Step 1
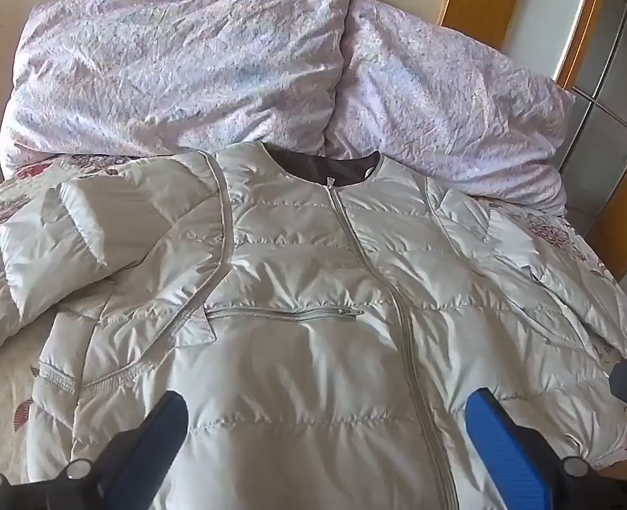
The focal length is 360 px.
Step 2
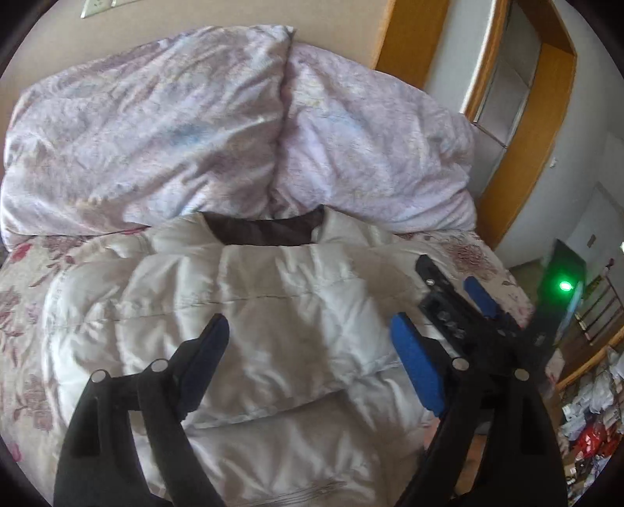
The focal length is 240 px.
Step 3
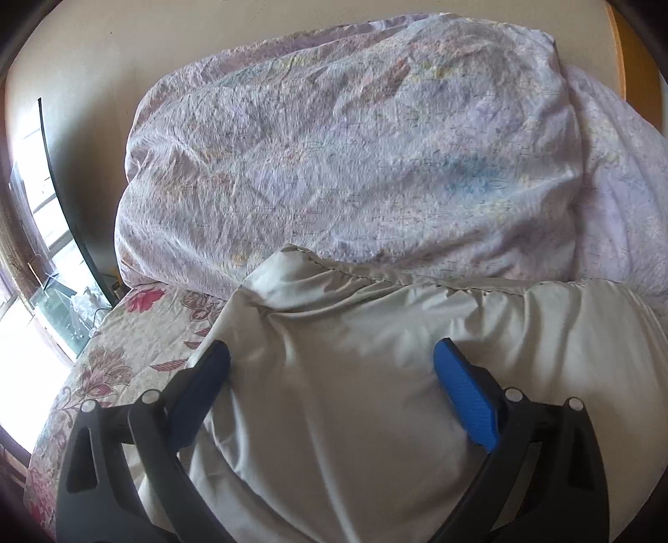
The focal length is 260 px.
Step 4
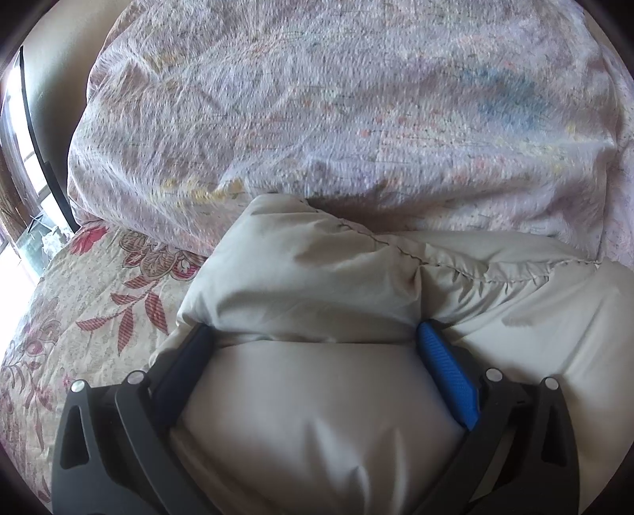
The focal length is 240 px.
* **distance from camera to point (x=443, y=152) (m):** 0.100
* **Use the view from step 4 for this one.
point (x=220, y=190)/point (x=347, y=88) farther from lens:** point (x=220, y=190)
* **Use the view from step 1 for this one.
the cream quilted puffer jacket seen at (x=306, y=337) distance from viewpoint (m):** 0.258
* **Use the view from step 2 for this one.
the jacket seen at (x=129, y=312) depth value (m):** 0.154
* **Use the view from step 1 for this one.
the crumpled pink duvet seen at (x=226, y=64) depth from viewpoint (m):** 0.512
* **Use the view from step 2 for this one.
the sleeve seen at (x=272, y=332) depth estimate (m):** 0.189
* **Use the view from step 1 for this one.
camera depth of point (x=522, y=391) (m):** 0.283
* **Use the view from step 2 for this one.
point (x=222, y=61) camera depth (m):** 0.263
